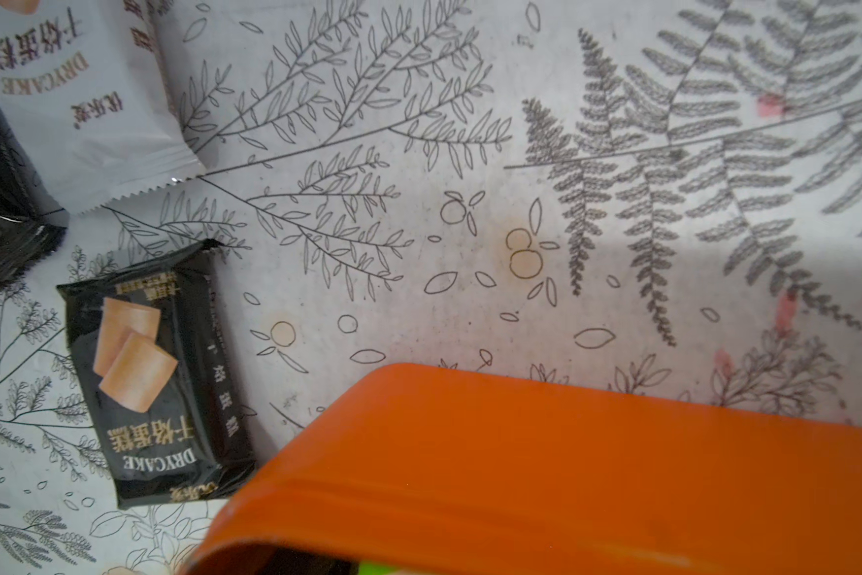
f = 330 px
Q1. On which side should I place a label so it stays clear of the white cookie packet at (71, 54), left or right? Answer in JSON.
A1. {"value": "right"}

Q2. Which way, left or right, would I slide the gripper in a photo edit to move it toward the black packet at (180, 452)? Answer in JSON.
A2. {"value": "left"}

